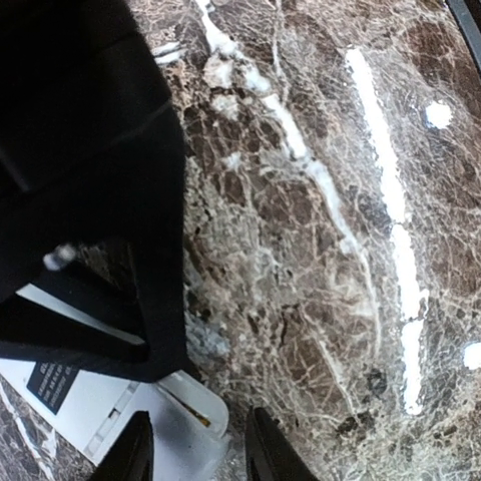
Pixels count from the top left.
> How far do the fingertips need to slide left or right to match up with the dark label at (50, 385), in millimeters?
Left: 56 mm
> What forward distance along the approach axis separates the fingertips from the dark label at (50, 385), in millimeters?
About 20 mm
